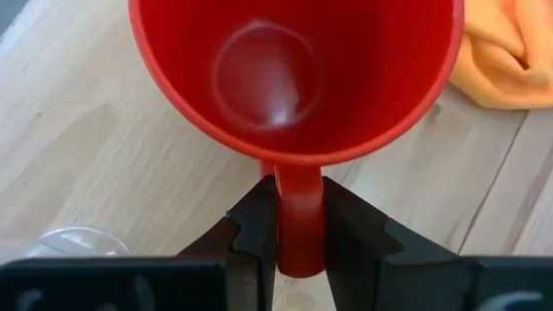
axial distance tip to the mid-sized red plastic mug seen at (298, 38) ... 58 millimetres
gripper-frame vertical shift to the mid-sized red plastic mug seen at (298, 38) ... 45 millimetres up
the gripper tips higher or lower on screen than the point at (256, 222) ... higher
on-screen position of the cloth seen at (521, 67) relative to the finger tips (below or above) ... above
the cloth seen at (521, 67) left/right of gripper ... right
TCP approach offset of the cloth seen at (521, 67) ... 200 millimetres
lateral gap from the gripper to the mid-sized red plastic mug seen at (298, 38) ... 4 millimetres to the right
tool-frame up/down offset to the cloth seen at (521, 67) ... 11 millimetres up
